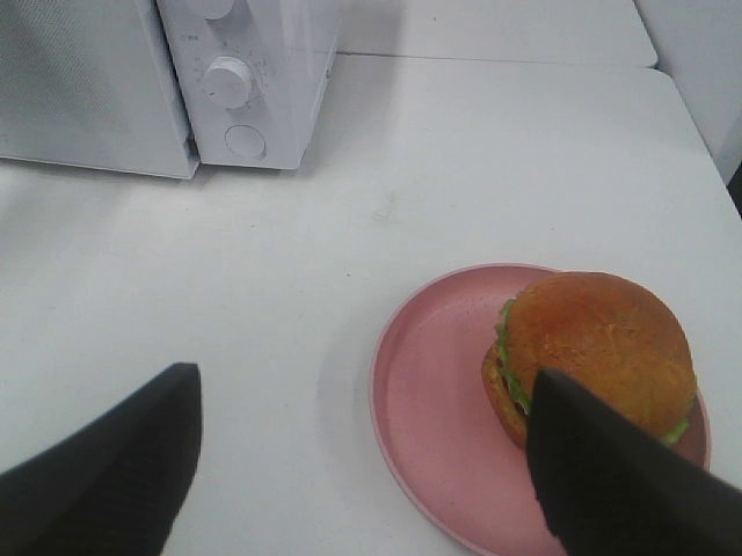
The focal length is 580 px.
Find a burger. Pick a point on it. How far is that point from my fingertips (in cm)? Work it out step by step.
Where the fingertips would meet: at (372, 407), depth ≈ 12.0 cm
Burger: at (594, 349), depth ≈ 29.4 cm
Ahead = object depth - fingertip depth = 29.4 - 12.0 = 17.4 cm
Right of the fingertips ≈ 11.2 cm
Down from the fingertips ≈ 1.5 cm
Distance = sqrt(ahead^2 + right^2 + down^2) = sqrt(17.4^2 + 11.2^2 + 1.5^2) = 20.7 cm
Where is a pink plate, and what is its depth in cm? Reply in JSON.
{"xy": [428, 418], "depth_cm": 36.7}
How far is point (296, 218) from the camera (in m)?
0.51
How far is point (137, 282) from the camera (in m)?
0.46
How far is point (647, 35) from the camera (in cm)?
73.7
